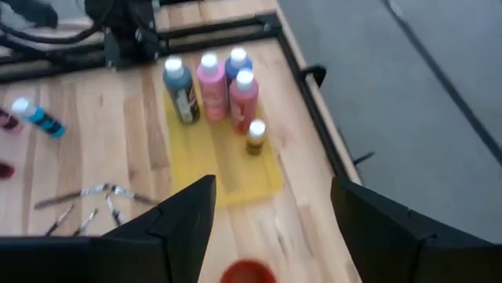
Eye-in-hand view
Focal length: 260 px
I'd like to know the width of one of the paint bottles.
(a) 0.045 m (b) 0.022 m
a
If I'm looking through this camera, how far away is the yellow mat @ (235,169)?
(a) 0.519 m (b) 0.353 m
a
